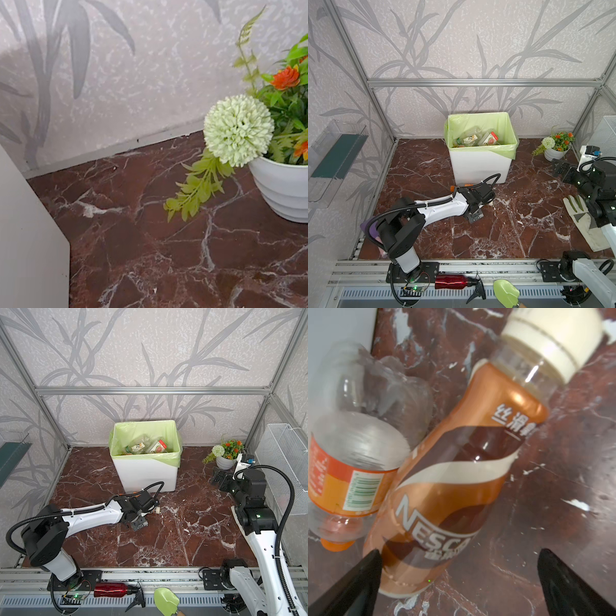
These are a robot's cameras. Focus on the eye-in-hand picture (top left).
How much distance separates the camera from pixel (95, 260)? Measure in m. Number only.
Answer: 0.49
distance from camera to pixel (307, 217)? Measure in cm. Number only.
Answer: 43
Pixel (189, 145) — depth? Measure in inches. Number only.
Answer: 23
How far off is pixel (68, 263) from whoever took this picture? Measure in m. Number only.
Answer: 0.50
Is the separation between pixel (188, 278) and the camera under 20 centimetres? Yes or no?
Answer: No
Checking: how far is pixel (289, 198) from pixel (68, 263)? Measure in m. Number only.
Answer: 0.29
